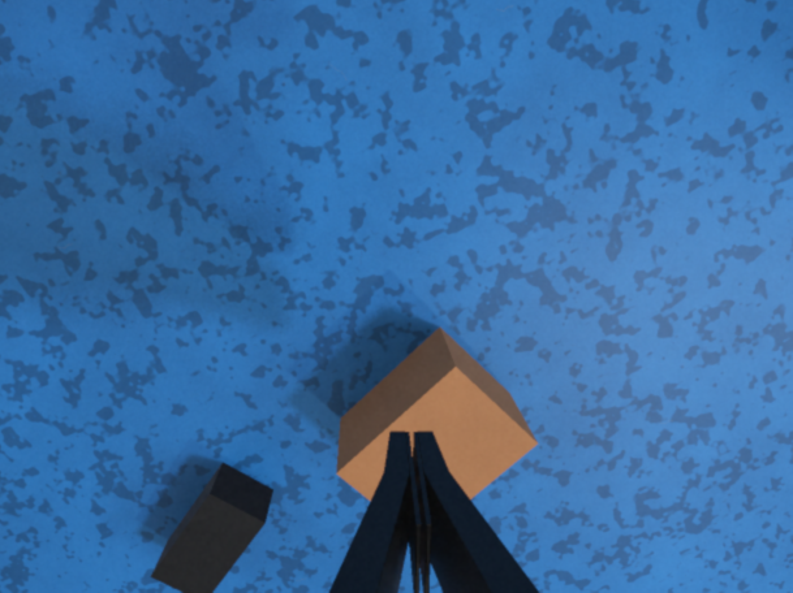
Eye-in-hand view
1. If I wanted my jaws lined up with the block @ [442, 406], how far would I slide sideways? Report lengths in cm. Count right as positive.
+1.4
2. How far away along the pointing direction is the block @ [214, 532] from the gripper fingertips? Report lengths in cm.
5.4
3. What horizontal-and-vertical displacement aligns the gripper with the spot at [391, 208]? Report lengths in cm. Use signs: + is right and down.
[-0.3, -5.8]
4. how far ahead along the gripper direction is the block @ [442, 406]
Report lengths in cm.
3.9
